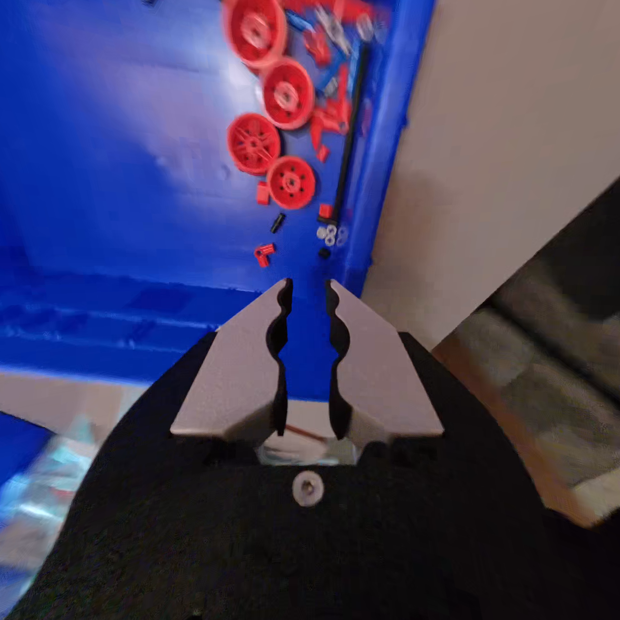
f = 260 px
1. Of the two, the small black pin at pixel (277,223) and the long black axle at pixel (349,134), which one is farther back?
the small black pin
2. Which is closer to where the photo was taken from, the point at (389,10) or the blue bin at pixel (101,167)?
the point at (389,10)
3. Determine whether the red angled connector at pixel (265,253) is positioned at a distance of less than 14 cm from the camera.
no
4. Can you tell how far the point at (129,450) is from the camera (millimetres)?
~60 mm
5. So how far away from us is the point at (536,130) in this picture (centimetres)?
~16.7 cm
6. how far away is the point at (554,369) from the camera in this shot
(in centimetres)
~123.4 cm
